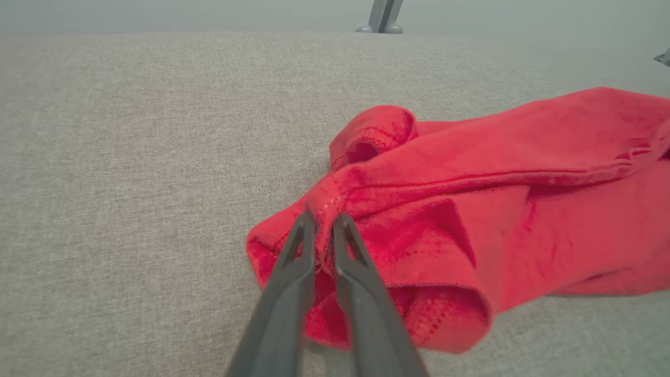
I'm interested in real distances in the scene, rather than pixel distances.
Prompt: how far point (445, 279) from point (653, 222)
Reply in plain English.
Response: Estimated: 15.8 centimeters.

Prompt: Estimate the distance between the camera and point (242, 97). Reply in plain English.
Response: It's about 20.4 centimeters away.

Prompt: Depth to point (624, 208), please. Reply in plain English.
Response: It's about 15.7 centimeters away.

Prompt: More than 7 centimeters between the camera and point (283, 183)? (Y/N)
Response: Y

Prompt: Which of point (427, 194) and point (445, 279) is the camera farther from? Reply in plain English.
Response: Point (427, 194), I'd say.

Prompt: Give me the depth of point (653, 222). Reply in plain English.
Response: The camera is 15.7 centimeters from point (653, 222).

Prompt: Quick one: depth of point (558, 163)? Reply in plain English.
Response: About 13.6 centimeters from the camera.

